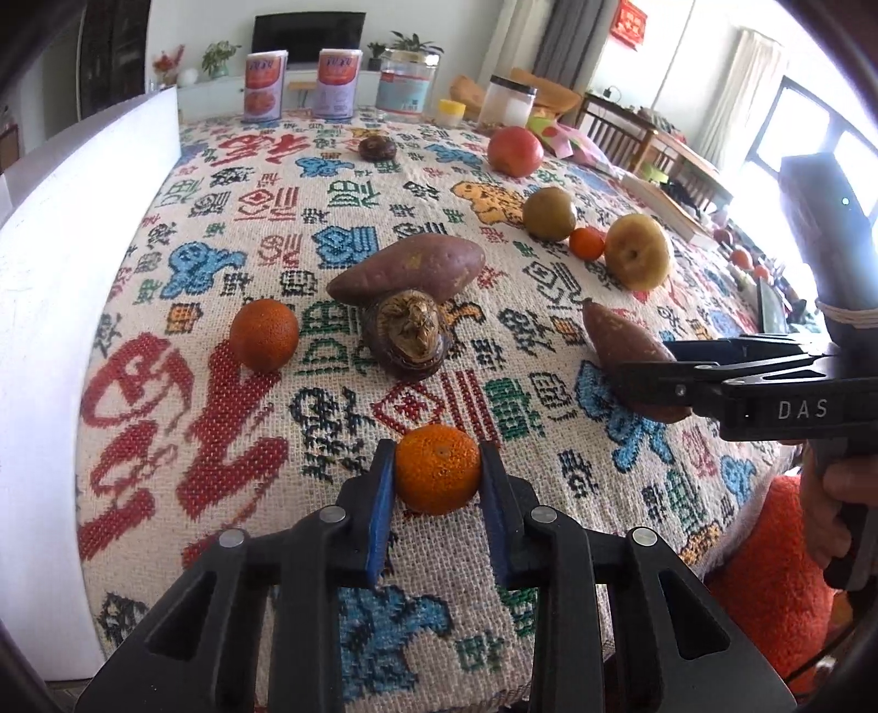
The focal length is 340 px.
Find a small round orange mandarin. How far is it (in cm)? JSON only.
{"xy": [437, 468], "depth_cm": 10.4}
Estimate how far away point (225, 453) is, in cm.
11.4
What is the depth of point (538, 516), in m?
0.075
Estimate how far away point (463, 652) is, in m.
0.088
